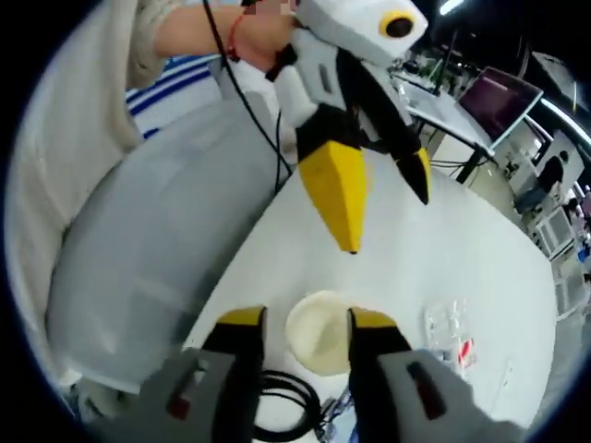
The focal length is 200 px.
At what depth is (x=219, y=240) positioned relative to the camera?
26.4 cm

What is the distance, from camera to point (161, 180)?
171mm

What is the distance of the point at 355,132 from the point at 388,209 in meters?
0.270

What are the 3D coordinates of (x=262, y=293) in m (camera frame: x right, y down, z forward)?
(-0.052, 0.085, 0.225)

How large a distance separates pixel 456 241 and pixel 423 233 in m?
0.092

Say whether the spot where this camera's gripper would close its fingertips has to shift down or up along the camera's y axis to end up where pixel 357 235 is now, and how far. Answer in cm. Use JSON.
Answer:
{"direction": "up", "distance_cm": 5.0}

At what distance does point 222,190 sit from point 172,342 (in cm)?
24.9

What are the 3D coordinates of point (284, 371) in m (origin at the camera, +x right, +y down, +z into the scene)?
(-0.022, 0.167, 0.172)

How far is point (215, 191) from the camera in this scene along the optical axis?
0.243 metres

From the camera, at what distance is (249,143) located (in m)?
0.270

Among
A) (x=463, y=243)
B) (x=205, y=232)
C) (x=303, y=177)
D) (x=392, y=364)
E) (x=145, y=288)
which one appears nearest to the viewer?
(x=392, y=364)

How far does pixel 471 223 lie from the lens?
0.329m

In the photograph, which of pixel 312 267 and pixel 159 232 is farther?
pixel 312 267

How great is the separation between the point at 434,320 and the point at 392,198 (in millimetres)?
229

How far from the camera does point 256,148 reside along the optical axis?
28.4 cm

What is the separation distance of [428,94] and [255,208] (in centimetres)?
64.9

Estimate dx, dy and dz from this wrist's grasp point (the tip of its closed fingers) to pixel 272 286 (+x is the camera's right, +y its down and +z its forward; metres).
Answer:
(-0.051, 0.023, 0.103)

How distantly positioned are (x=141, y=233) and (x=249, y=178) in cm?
18.2

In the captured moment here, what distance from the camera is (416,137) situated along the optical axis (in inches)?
5.09

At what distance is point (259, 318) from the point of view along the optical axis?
92 mm

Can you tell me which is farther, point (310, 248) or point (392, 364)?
point (310, 248)

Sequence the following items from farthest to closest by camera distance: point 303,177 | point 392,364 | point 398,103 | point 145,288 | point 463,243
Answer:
point 463,243
point 145,288
point 398,103
point 303,177
point 392,364

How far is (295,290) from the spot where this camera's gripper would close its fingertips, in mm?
109

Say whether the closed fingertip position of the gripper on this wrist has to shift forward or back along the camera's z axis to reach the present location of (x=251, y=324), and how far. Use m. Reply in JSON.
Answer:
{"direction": "back", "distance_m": 0.042}

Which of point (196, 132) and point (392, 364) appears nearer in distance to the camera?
point (392, 364)

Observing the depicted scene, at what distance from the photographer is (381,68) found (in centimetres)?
11.7

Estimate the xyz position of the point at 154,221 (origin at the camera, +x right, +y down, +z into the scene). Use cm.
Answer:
(-17.3, -0.3, 17.5)
